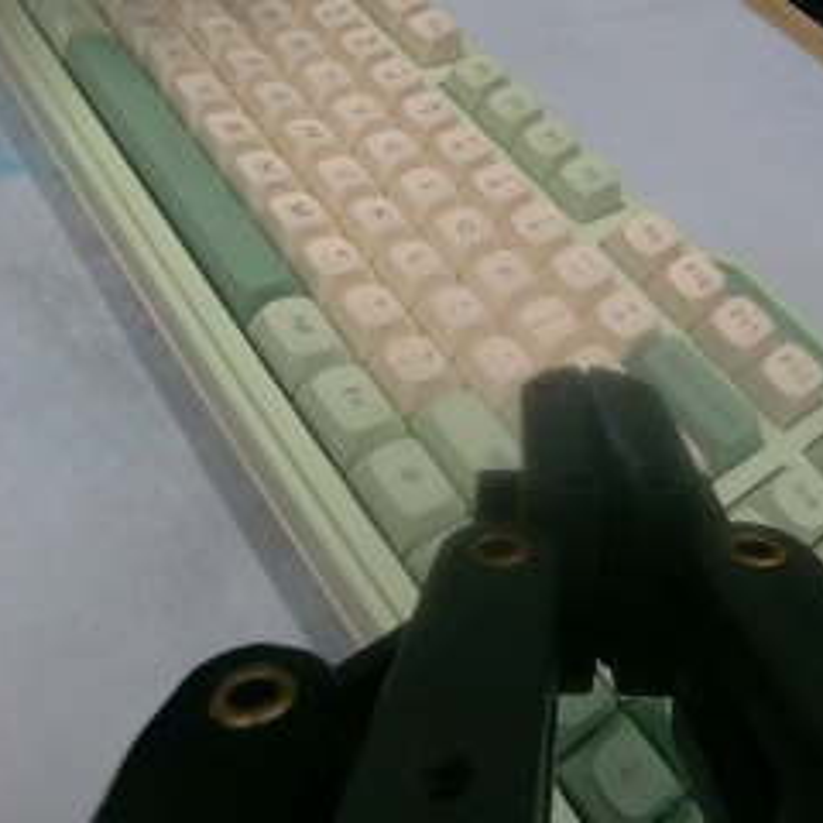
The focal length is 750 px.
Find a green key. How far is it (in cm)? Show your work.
Location: (714, 413)
Endpoints: (654, 344), (742, 454)
Span in the image = sqrt((742 - 654)**2 + (454 - 344)**2) = 141 px
True span ~ 3.5 cm
Distance from the camera = focal length * true span / span in the image = 750 * 3.5 / 141 = 18.6 cm
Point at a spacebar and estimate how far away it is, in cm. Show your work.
Location: (228, 248)
Endpoints: (151, 190), (202, 155)
Span in the image = sqrt((202 - 151)**2 + (190 - 155)**2) = 62 px
True span ~ 1.6 cm
Distance from the camera = focal length * true span / span in the image = 750 * 1.6 / 62 = 19.4 cm
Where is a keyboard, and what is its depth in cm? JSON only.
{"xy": [389, 248], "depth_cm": 19.9}
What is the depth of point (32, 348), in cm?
18.6
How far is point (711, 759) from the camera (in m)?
0.069
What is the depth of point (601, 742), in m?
0.138
